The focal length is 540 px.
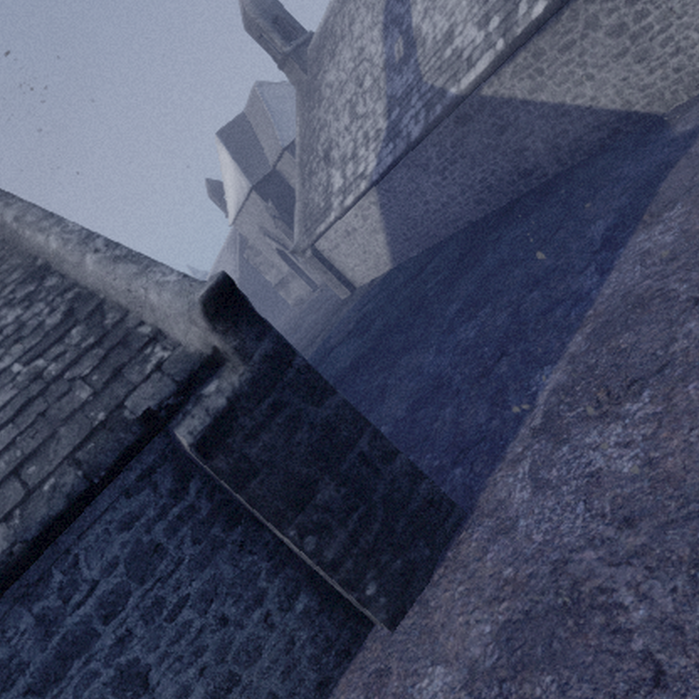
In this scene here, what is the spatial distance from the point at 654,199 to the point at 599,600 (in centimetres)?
577

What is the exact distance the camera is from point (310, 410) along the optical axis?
4944 millimetres

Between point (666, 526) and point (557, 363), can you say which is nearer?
point (666, 526)

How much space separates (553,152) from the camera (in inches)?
458

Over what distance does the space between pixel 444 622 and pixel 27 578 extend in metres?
3.31

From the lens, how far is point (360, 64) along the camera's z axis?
17364mm

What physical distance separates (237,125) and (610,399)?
34918 mm

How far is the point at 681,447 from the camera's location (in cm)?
399

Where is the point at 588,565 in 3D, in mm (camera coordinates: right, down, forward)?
(1674, 1480, 3917)

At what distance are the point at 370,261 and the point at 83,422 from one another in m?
17.0

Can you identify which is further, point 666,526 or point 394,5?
point 394,5

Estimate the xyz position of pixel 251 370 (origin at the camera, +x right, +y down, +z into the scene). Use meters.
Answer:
(-0.86, 0.16, 4.78)

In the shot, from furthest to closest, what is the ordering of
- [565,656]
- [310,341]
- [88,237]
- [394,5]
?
[310,341]
[394,5]
[88,237]
[565,656]

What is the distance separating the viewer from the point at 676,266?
223 inches

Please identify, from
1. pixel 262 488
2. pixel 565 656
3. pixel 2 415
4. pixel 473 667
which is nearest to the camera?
pixel 565 656

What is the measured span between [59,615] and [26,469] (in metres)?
1.17

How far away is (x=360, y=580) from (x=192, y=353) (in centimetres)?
250

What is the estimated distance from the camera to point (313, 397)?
16.3ft

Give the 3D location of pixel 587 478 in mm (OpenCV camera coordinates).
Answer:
(1948, 1025, 4516)

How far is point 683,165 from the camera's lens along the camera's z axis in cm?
730

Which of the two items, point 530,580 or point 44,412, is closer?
point 530,580

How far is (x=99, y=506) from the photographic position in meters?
4.63

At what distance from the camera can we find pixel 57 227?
6.43m
